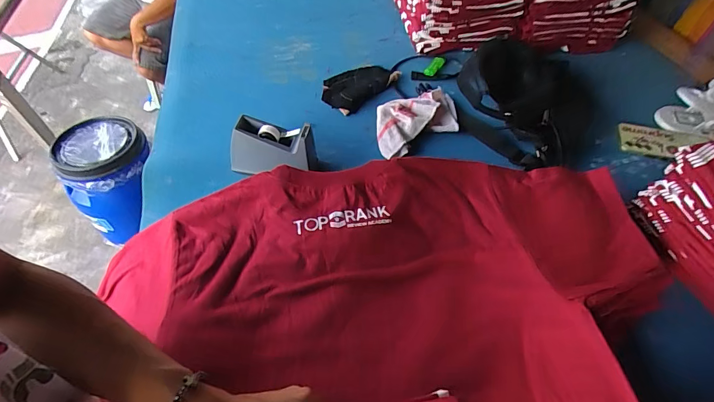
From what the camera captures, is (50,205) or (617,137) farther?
(50,205)

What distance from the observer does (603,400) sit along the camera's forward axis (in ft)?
1.31

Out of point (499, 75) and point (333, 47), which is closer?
point (499, 75)

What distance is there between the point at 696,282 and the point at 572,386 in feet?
0.88

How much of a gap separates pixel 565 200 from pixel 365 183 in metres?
0.29

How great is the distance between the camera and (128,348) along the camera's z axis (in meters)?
0.33

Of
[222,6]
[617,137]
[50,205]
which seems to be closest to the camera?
[617,137]

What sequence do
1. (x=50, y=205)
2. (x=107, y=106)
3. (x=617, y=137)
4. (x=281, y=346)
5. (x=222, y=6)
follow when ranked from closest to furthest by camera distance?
(x=281, y=346)
(x=617, y=137)
(x=222, y=6)
(x=50, y=205)
(x=107, y=106)

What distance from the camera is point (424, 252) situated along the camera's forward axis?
51.0 cm

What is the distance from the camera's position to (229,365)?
16.41 inches

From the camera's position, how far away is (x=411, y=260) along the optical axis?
0.51 meters

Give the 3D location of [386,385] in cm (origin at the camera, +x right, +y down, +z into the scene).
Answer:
(3.2, 20.1, 41.9)

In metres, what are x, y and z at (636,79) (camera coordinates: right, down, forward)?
(0.608, -0.264, 0.838)

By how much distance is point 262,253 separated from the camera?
505 millimetres

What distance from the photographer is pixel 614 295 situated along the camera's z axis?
460mm

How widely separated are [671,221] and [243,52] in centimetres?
89.4

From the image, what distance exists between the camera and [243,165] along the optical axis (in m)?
0.64

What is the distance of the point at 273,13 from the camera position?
1.01m

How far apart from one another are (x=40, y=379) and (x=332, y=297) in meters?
0.28

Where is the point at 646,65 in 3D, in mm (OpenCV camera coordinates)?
(659, -307, 875)

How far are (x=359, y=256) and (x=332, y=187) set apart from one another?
104mm

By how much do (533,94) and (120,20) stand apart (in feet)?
5.92

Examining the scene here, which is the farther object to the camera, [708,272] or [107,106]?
[107,106]
